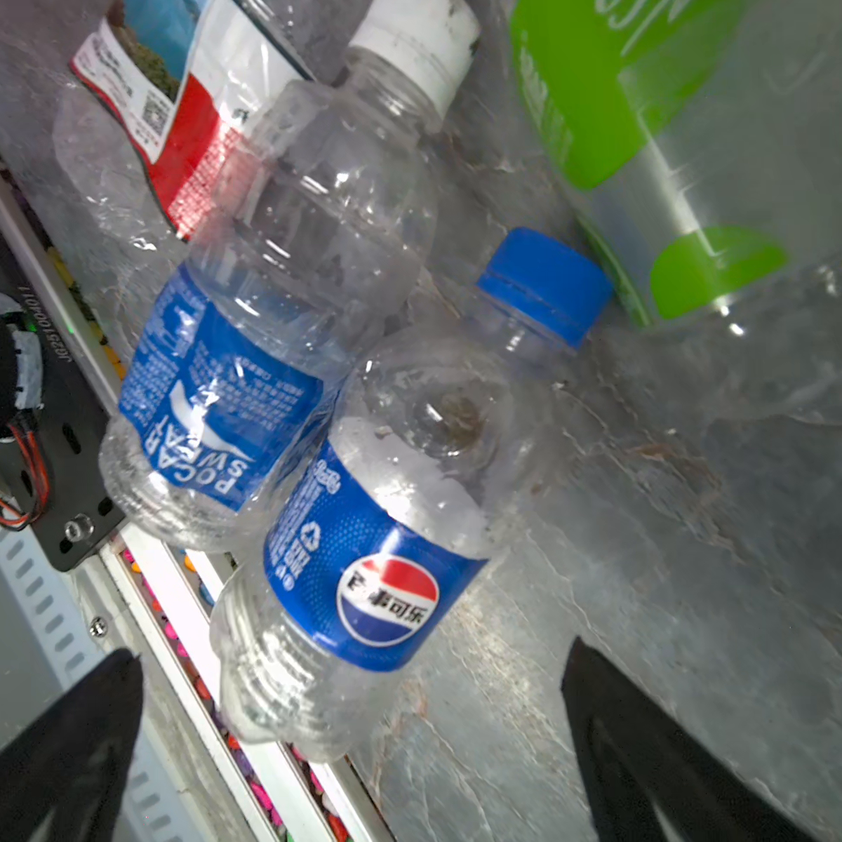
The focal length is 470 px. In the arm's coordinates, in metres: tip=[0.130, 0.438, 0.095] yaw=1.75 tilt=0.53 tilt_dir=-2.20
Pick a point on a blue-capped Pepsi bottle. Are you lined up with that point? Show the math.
Blue-capped Pepsi bottle: at (372, 569)
Where the gripper would land: (389, 603)
Error right in the picture ~ -0.004 m
Error up in the picture ~ 0.009 m
Picture right, in the arm's axes = (cos(yaw), sin(yaw)) = (cos(1.75), sin(1.75)) = (-0.178, 0.984)
Picture up, in the arm's axes = (-sin(yaw), cos(yaw)) = (-0.984, -0.178)
Move = error right * picture right + error up * picture up = -0.004 * (-0.178, 0.984) + 0.009 * (-0.984, -0.178) = (-0.008, -0.006) m
Target = tip + move = (0.130, 0.438) + (-0.008, -0.006) = (0.122, 0.432) m
Length of the move = sqrt((-0.008)**2 + (-0.006)**2) = 0.010 m
Lined up (within 0.02 m)? 0.010 < 0.02, so yes
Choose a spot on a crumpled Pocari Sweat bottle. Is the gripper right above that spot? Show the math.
Crumpled Pocari Sweat bottle: at (226, 408)
Where the gripper would land: (389, 603)
Error right in the picture ~ -0.047 m
Error up in the picture ~ 0.046 m
Picture right, in the arm's axes = (cos(yaw), sin(yaw)) = (cos(1.75), sin(1.75)) = (-0.178, 0.984)
Picture up, in the arm's axes = (-sin(yaw), cos(yaw)) = (-0.984, -0.178)
Move = error right * picture right + error up * picture up = -0.047 * (-0.178, 0.984) + 0.046 * (-0.984, -0.178) = (-0.037, -0.054) m
Target = tip + move = (0.130, 0.438) + (-0.037, -0.054) = (0.093, 0.384) m
Length of the move = sqrt((-0.037)**2 + (-0.054)**2) = 0.065 m
Lined up (within 0.02 m)? 0.065 >= 0.02, so no
